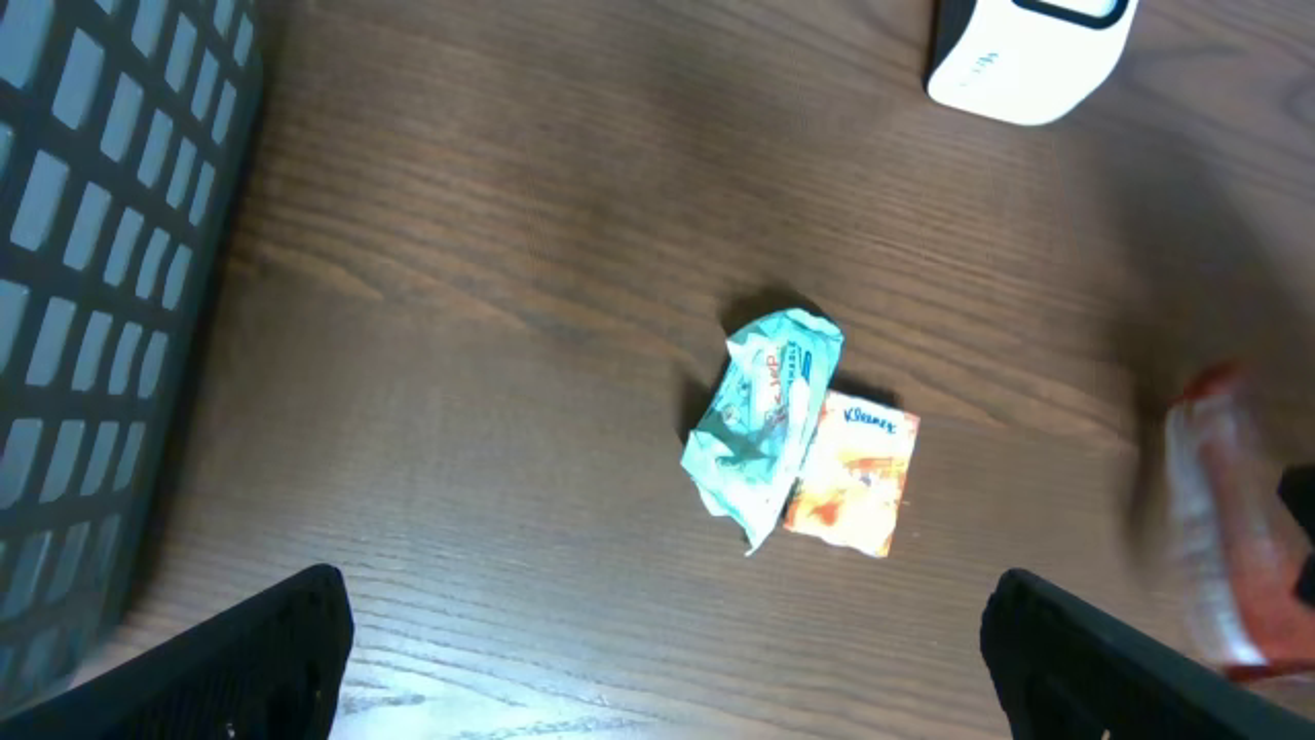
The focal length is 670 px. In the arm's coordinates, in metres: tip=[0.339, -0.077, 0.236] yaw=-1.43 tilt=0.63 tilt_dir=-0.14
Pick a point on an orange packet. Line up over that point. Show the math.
Orange packet: pixel (843, 512)
Spot straight below the gripper: (561, 510)
Gap right in the picture ≈ 0.133 m
Gap up in the picture ≈ 0.000 m
Picture right, in the arm's axes = (cos(yaw), sin(yaw)) = (cos(-1.43), sin(-1.43)) = (0.140, -0.990)
Picture up, in the arm's axes = (-sin(yaw), cos(yaw)) = (0.990, 0.140)
Move = gap right * picture right + gap up * picture up = 0.133 * (0.140, -0.990) + 0.000 * (0.990, 0.140) = (0.019, -0.132) m
New position = tip + move = (0.339, -0.077) + (0.019, -0.132) = (0.358, -0.209) m
Distance to move = sqrt(0.019^2 + (-0.132)^2) = 0.133 m
Lined up before moving (within 0.02 m)? 0.133 >= 0.02, so no
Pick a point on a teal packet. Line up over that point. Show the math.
Teal packet: pixel (742, 461)
Spot straight below the gripper: (561, 510)
Gap right in the picture ≈ 0.079 m
Gap up in the picture ≈ 0.024 m
Picture right, in the arm's axes = (cos(yaw), sin(yaw)) = (cos(-1.43), sin(-1.43)) = (0.140, -0.990)
Picture up, in the arm's axes = (-sin(yaw), cos(yaw)) = (0.990, 0.140)
Move = gap right * picture right + gap up * picture up = 0.079 * (0.140, -0.990) + 0.024 * (0.990, 0.140) = (0.035, -0.075) m
New position = tip + move = (0.339, -0.077) + (0.035, -0.075) = (0.374, -0.152) m
Distance to move = sqrt(0.035^2 + (-0.075)^2) = 0.083 m
Lined up before moving (within 0.02 m)? 0.083 >= 0.02, so no
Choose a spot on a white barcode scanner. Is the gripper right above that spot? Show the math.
White barcode scanner: pixel (1024, 54)
Spot straight below the gripper: (561, 510)
Gap right in the picture ≈ 0.227 m
Gap up in the picture ≈ 0.235 m
Picture right, in the arm's axes = (cos(yaw), sin(yaw)) = (cos(-1.43), sin(-1.43)) = (0.140, -0.990)
Picture up, in the arm's axes = (-sin(yaw), cos(yaw)) = (0.990, 0.140)
Move = gap right * picture right + gap up * picture up = 0.227 * (0.140, -0.990) + 0.235 * (0.990, 0.140) = (0.264, -0.192) m
New position = tip + move = (0.339, -0.077) + (0.264, -0.192) = (0.603, -0.269) m
Distance to move = sqrt(0.264^2 + (-0.192)^2) = 0.326 m
Lined up (within 0.02 m)? 0.326 >= 0.02, so no
